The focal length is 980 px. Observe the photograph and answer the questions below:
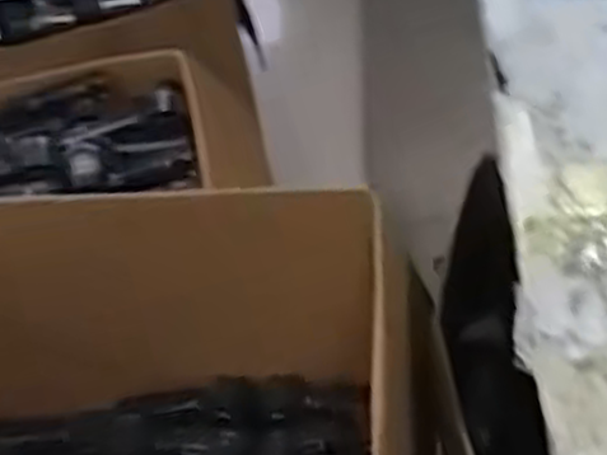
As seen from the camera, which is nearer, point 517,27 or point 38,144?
point 517,27

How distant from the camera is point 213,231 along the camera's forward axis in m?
1.062

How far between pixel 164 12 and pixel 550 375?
1.225m

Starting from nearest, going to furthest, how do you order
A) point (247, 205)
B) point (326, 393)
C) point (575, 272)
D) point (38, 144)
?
1. point (575, 272)
2. point (247, 205)
3. point (326, 393)
4. point (38, 144)

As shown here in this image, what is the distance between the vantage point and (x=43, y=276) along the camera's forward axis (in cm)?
113.3

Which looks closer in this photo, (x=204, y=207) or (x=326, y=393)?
(x=204, y=207)

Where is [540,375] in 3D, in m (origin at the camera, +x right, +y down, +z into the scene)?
(0.114, 0.071, 0.468)

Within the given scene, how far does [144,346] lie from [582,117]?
2.455 feet

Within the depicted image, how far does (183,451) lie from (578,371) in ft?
2.603

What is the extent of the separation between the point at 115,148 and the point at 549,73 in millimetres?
932

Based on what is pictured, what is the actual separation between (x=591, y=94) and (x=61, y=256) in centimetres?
67.9

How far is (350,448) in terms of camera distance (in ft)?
3.745

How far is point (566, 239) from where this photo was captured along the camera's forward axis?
522mm

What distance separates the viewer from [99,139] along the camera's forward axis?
1.440m

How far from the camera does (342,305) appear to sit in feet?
3.760

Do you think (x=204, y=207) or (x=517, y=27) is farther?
(x=204, y=207)

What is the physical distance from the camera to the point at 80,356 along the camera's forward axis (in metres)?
1.221

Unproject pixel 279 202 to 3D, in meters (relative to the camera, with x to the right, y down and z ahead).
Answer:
(-0.021, -0.026, 1.023)

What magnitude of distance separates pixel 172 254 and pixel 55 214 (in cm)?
12.5

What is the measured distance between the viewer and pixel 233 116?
1702 mm

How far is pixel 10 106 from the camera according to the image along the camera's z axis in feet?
5.200

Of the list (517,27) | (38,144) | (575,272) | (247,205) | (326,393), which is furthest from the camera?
(38,144)

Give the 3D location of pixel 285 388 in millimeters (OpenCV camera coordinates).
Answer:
(-16, 190, 1216)
